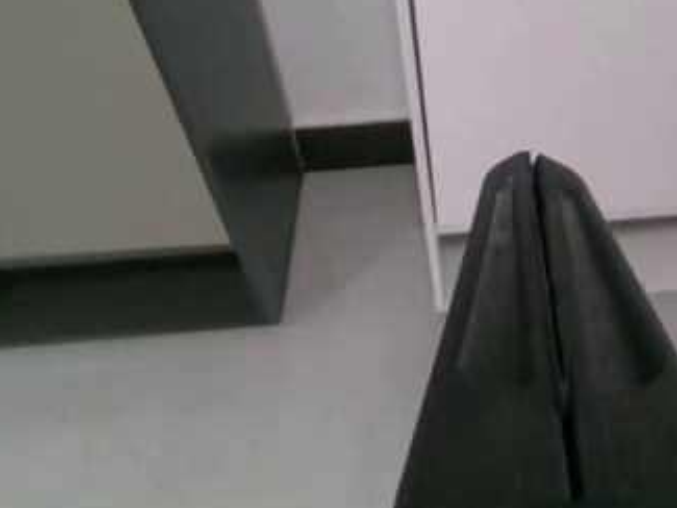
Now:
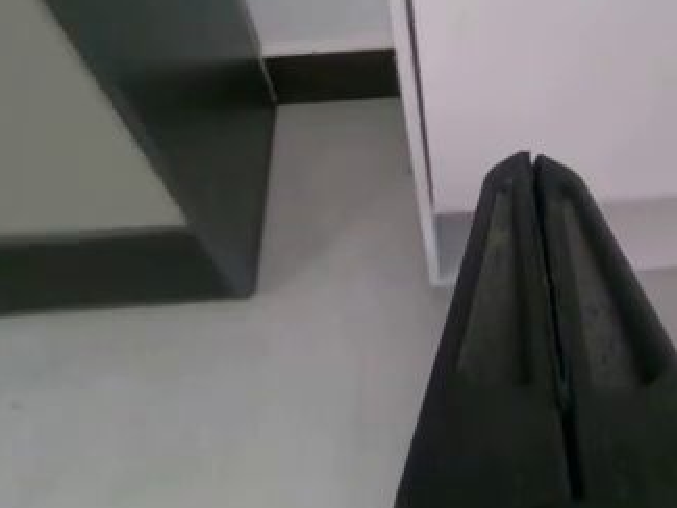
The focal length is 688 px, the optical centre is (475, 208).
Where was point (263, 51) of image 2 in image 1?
[294, 123]
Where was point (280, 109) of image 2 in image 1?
[306, 176]
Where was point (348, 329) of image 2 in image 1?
[364, 352]
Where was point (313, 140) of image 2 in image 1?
[333, 201]
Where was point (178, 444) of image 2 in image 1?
[209, 450]
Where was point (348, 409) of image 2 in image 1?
[363, 418]
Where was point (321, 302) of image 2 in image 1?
[340, 330]
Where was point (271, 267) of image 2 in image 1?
[297, 301]
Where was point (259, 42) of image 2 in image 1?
[291, 115]
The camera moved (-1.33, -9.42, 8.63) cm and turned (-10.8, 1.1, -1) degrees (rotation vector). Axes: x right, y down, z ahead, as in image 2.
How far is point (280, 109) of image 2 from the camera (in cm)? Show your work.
Same point in image 1: (306, 176)
Lens distortion: small
Corrected for the turn = (306, 176) rotated by (10.8, -1.1, 1) degrees = (289, 40)
Shift in y = 40 − 109 = -69 px
Pixels from centre = 40 − 208 = -168 px
Depth = (focal length × move down − pixels from centre × move ahead) ÷ shift = (688 × (-9.42) − (-168) × 8.63) ÷ (-69) = (-6480.96 − (-1449.84)) ÷ (-69) = -5031.12 ÷ (-69) = 72.9 cm
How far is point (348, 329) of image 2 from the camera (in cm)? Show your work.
Same point in image 1: (364, 352)
Lens distortion: small
Corrected for the turn = (364, 352) rotated by (10.8, -1.1, 1) degrees = (351, 218)
Shift in y = 218 − 329 = -111 px
Pixels from centre = 218 − 208 = 10 px
Depth = (focal length × move down − pixels from centre × move ahead) ÷ shift = (688 × (-9.42) − 10 × 8.63) ÷ (-111) = (-6480.96 − 86.3) ÷ (-111) = -6567.26 ÷ (-111) = 59.2 cm
